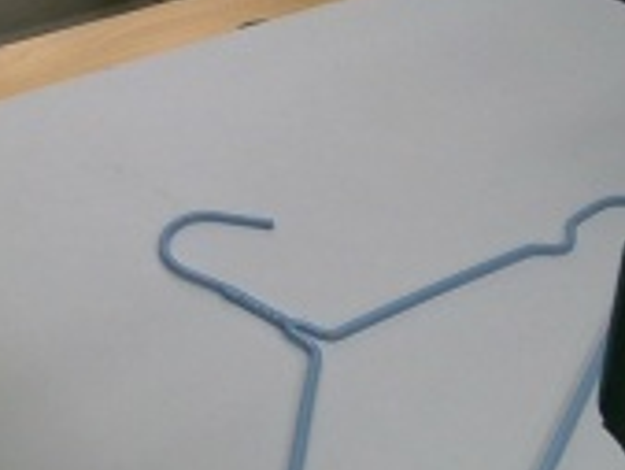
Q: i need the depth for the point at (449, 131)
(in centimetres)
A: 49.8
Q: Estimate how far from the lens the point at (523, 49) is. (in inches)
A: 23.2
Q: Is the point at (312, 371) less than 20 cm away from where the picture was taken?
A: no
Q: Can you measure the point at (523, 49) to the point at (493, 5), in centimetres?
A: 6.9
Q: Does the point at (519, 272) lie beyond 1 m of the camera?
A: no
